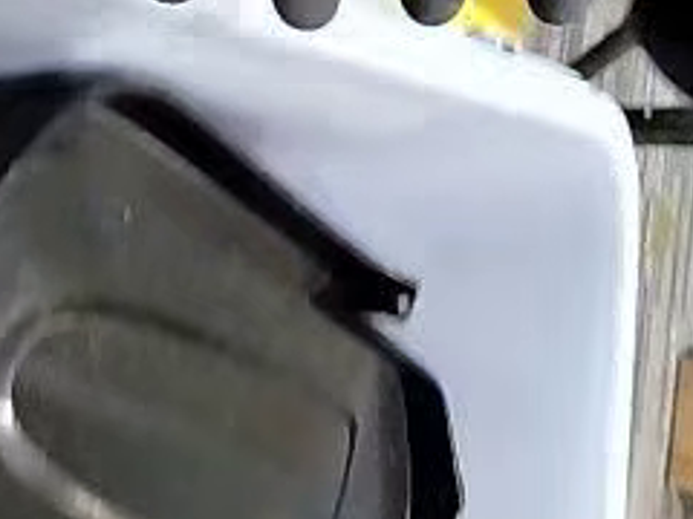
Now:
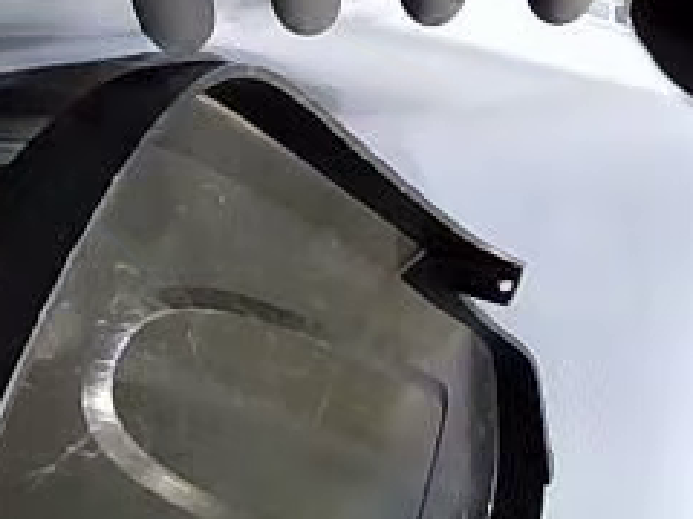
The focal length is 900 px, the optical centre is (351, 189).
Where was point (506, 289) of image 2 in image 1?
[402, 310]
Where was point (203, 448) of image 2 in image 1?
[104, 458]
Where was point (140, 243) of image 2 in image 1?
[41, 251]
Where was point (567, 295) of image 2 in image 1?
[476, 330]
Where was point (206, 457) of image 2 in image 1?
[107, 467]
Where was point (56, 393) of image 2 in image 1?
out of view
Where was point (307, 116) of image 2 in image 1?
[202, 133]
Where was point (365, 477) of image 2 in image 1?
[271, 499]
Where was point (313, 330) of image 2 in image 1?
[218, 348]
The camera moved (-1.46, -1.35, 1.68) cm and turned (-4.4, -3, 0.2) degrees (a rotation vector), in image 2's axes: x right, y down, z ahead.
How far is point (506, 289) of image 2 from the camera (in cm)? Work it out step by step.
In image 1: (402, 310)
Lens distortion: small
With the camera's turn undone = (402, 310) rotated by (4.4, 3, -0.2) degrees = (449, 240)
Shift in x = 449 - 506 = -57 px
Pixels from centre = 449 - 351 = 98 px
Depth = (focal length × move right - pixels from centre × move ahead) / shift = (900 × (-1.46) - 98 × 1.68) / (-57) = (-1314 - 164.64) / (-57) = -1478.64 / (-57) = 25.9 cm
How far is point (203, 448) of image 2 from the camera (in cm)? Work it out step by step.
In image 1: (104, 458)
Lens distortion: small
With the camera's turn undone = (104, 458) rotated by (4.4, 3, -0.2) degrees = (159, 382)
Shift in y = 382 - 448 = -66 px
Pixels from centre = 382 - 189 = 193 px
Depth = (focal length × move down - pixels from centre × move ahead) / shift = (900 × (-1.35) - 193 × 1.68) / (-66) = (-1215 - 324.24) / (-66) = -1539.24 / (-66) = 23.3 cm
